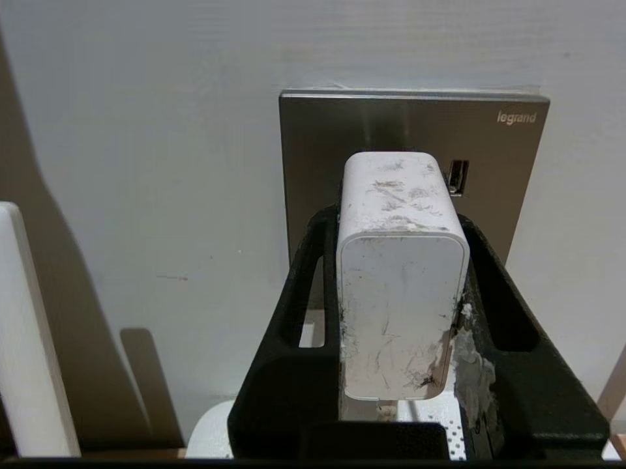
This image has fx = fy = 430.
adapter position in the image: [400, 281]
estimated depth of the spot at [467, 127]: 13.4 cm
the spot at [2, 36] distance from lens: 13.6 cm
